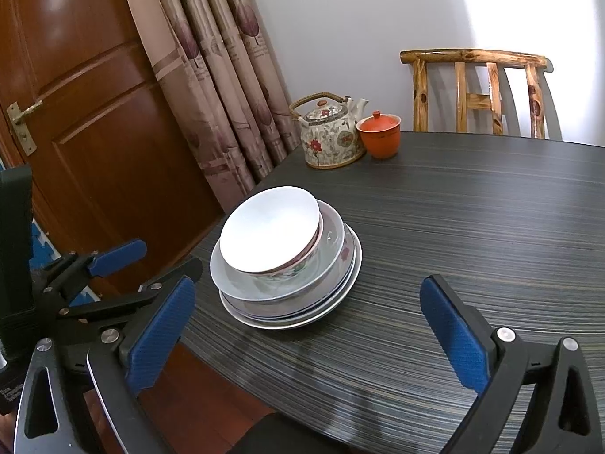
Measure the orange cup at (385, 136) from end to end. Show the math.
True span ≈ 9.0 cm
Edge pixels: (372, 112), (394, 154)
Span in the image = √((394 - 372)² + (154 - 112)²) = 47 px
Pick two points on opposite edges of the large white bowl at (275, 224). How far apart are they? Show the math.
True span ≈ 11.0 cm
Edge pixels: (228, 263), (311, 195)
Span in the image = √((311 - 228)² + (263 - 195)²) = 107 px
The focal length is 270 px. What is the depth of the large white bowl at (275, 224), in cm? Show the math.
Depth = focal length · true span / span in the image = 270 · 11.0 / 107 = 27.8 cm
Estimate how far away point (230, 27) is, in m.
0.763
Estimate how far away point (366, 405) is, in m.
0.183
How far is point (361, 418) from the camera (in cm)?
17.4
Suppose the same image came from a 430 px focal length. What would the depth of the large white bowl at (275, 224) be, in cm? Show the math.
Depth = focal length · true span / span in the image = 430 · 11.0 / 107 = 44.2 cm
